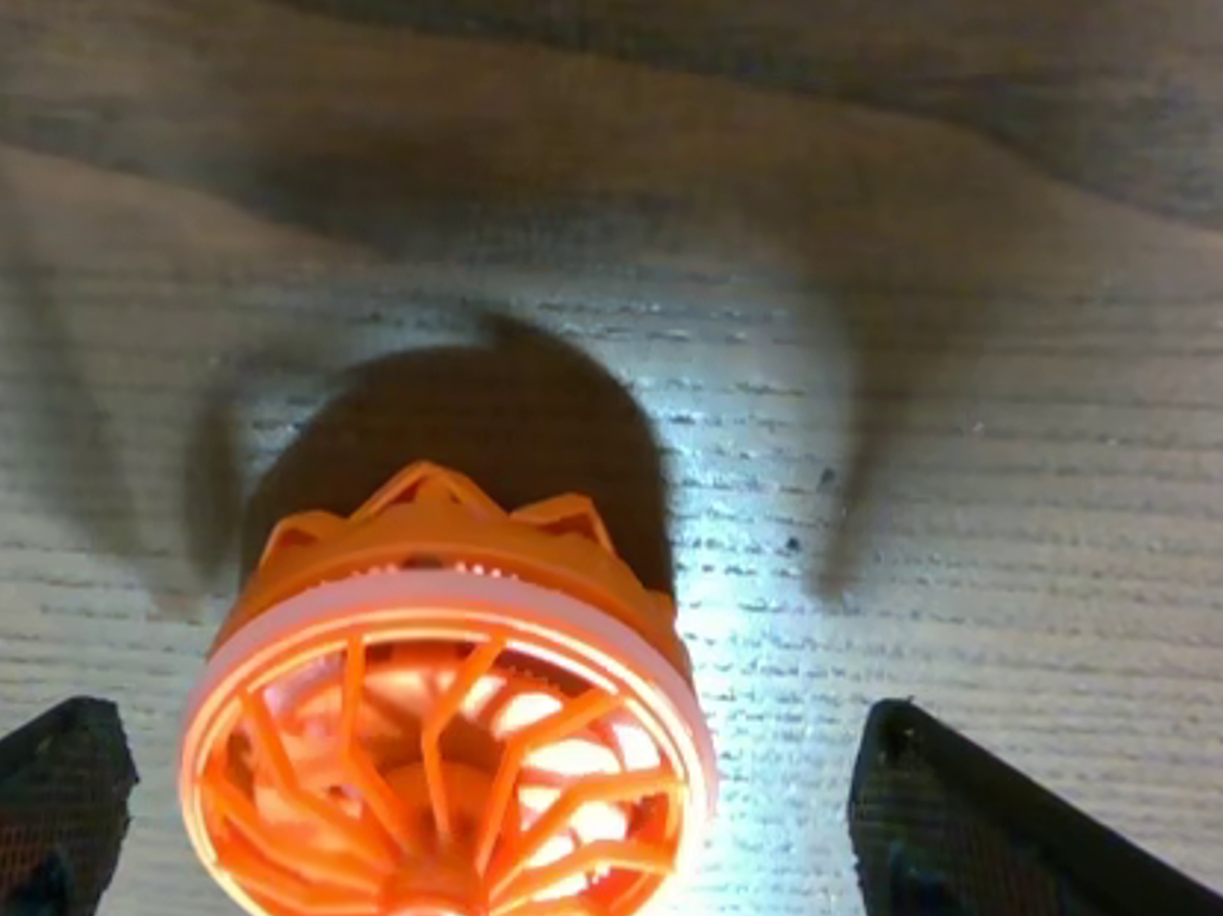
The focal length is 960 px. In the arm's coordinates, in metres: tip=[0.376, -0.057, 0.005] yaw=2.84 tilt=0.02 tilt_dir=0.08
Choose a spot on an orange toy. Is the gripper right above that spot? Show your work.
Orange toy: pixel (449, 767)
Spot straight below the gripper: (462, 751)
Gap right in the picture ≈ 0.000 m
Gap up in the picture ≈ 0.007 m
Picture right, in the arm's axes = (cos(yaw), sin(yaw)) = (cos(2.84), sin(2.84)) = (-0.955, 0.297)
Picture up, in the arm's axes = (-sin(yaw), cos(yaw)) = (-0.297, -0.955)
Move = gap right × picture right + gap up × picture up = 0.000 × (-0.955, 0.297) + 0.007 × (-0.297, -0.955) = (-0.002, -0.007) m
Target = tip + move = (0.376, -0.057) + (-0.002, -0.007) = (0.374, -0.064) m
Distance to move = √((-0.002)² + (-0.007)²) = 0.007 m
Lined up (within 0.02 m)? 0.007 < 0.02, so yes
